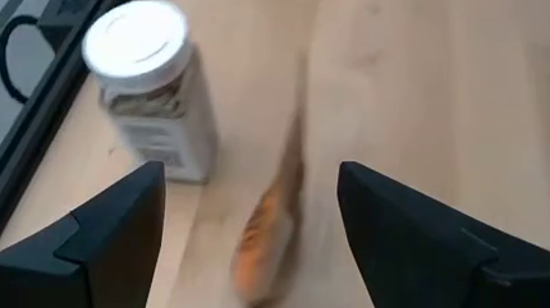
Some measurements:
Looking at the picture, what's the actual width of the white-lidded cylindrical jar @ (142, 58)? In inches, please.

roughly 1.9 inches

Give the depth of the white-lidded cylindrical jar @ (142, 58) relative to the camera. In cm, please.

About 17.0 centimetres.

